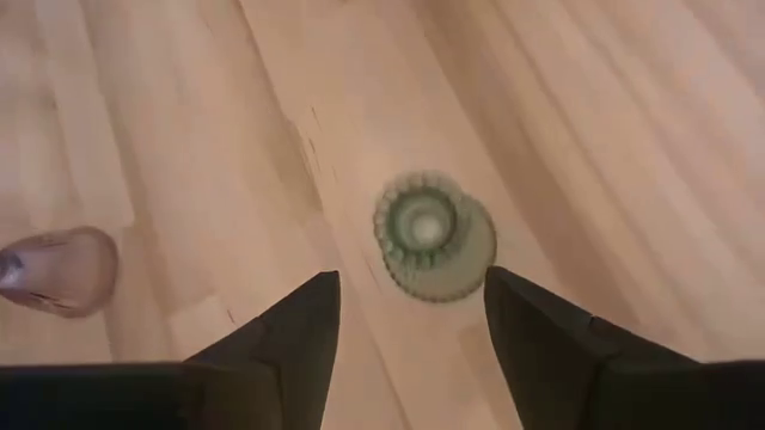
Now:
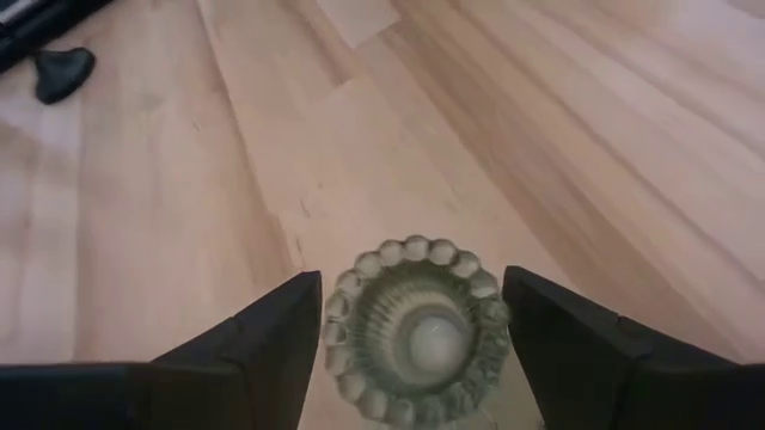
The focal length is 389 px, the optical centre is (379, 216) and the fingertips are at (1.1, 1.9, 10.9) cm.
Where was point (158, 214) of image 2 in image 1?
[185, 108]
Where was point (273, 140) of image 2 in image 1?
[285, 51]
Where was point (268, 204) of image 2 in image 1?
[284, 111]
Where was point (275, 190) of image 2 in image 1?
[290, 99]
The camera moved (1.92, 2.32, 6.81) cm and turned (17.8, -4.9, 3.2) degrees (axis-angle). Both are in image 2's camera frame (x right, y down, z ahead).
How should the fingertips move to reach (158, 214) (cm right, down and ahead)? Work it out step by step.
In image 1: (185, 108)
Lens distortion: small
Without the rotation = (185, 108) rotated by (-17.8, 4.9, -3.2) degrees = (228, 242)
Parallax in x = 228 - 158 = 70 px
Pixels from centre = 228 - 379 = -151 px
Depth = (focal length × move right - pixels from centre × move ahead) / parallax = (389 × 1.92 - (-151) × 6.81) / 70 = (746.88 - (-1028.31)) / 70 = 1775.19 / 70 = 25.4 cm
Right of the camera = (x - centre x) × depth / focal length = (158 - 379) × 25.4 / 389 = -14.4 cm
Down from the camera = (y - centre y) × depth / focal length = (214 - 216) × 25.4 / 389 = -0.1 cm
Offset = (right, down, depth) - fingertips = (-14.4, -0.1, 25.4) - (1.1, 1.9, 10.9) = (-15.5, -2.0, 14.5) cm
If I closed now, would that point be between the fingertips? no
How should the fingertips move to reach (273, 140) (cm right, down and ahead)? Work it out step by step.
In image 1: (285, 51)
Lens distortion: small
Without the rotation = (285, 51) rotated by (-17.8, 4.9, -3.2) degrees = (320, 186)
Parallax in x = 320 - 273 = 47 px
Pixels from centre = 320 - 379 = -59 px
Depth = (focal length × move right - pixels from centre × move ahead) / parallax = (389 × 1.92 - (-59) × 6.81) / 47 = (746.88 - (-401.79)) / 47 = 1148.67 / 47 = 24.4 cm
Right of the camera = (x - centre x) × depth / focal length = (273 - 379) × 24.4 / 389 = -6.6 cm
Down from the camera = (y - centre y) × depth / focal length = (140 - 216) × 24.4 / 389 = -4.8 cm
Offset = (right, down, depth) - fingertips = (-6.6, -4.8, 24.4) - (1.1, 1.9, 10.9) = (-7.7, -6.7, 13.5) cm
If I closed now, would that point be between the fingertips? no
